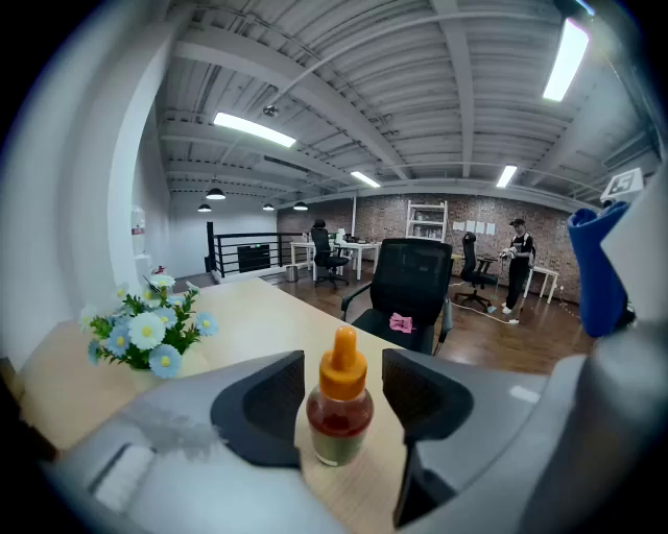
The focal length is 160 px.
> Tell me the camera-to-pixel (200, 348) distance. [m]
0.26 meters
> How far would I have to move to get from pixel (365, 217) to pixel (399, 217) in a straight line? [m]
1.13 meters
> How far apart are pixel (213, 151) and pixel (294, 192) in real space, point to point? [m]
3.32 meters
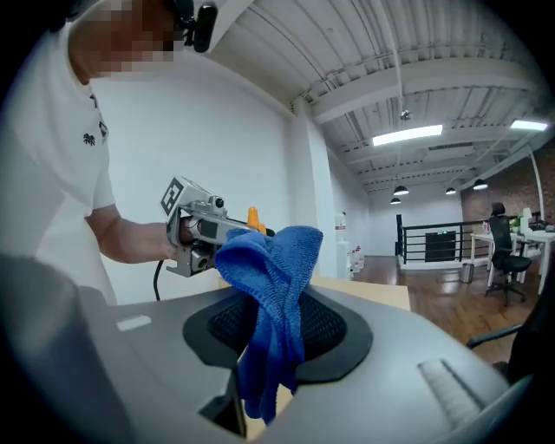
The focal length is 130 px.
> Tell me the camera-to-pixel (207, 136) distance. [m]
0.80 meters
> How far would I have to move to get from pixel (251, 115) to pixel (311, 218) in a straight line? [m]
1.22 meters
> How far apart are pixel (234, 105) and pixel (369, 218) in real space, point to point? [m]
5.61 meters
